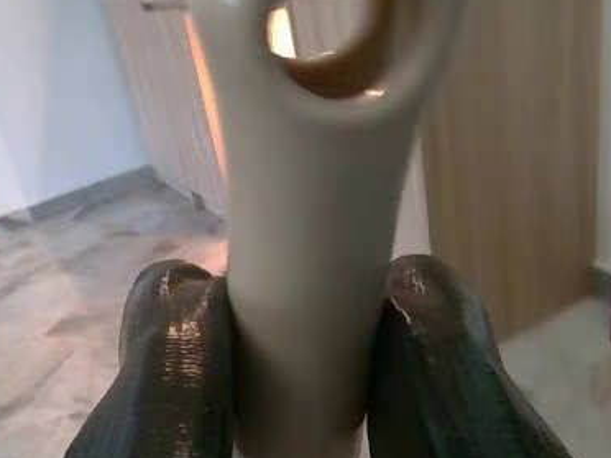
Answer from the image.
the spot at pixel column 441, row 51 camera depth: 70 millimetres
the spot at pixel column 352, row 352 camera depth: 83 millimetres
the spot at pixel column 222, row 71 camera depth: 66 millimetres
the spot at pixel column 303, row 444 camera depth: 90 millimetres
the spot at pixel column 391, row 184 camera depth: 74 millimetres
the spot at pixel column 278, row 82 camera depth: 65 millimetres
